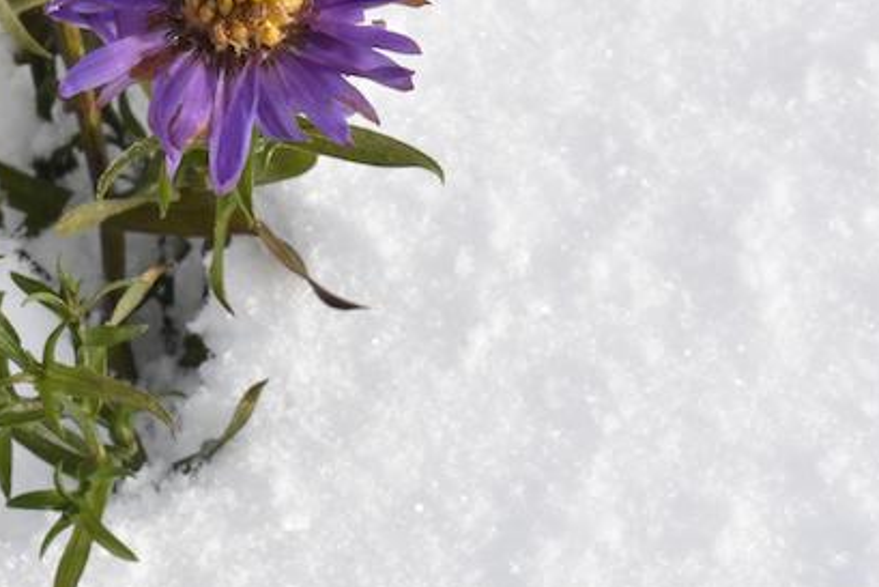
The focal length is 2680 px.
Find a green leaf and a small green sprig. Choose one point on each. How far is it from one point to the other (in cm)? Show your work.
Green leaf: at (370, 151), depth: about 29.6 cm
Small green sprig: at (35, 396), depth: about 32.0 cm
Gap in the image plane: about 4.8 cm
Depth gap = 32.0 - 29.6 = 2.4 cm
Total distance = sqrt(gap in the image plane^2 + depth gap^2) = sqrt(4.8^2 + 2.4^2) = 5.4 cm
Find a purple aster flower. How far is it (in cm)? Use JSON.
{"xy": [241, 1], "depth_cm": 26.5}
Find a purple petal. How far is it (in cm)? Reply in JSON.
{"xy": [233, 127], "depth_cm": 26.8}
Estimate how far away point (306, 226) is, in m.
0.35
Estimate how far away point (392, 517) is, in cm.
33.7
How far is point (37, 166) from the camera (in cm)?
37.0
